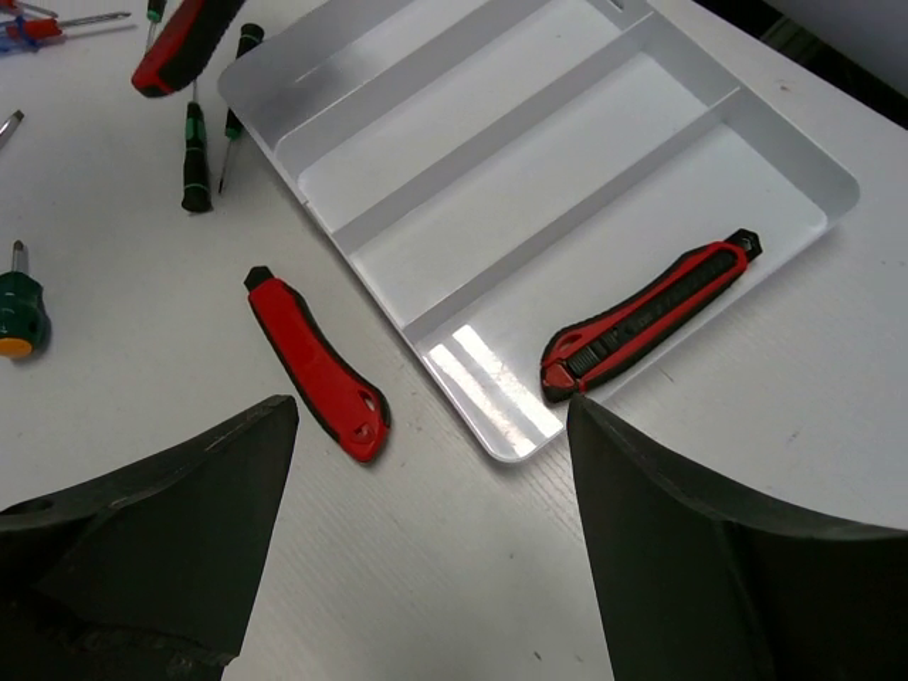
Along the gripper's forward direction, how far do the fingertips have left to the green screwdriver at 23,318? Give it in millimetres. 169 mm
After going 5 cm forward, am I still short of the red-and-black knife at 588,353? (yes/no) yes
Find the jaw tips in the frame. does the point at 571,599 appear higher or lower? lower
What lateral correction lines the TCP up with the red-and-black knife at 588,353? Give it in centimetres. right 8.2 cm
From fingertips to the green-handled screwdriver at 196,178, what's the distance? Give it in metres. 0.342 m
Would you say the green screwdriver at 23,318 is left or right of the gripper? left
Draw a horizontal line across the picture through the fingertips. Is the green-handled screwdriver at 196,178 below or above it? above
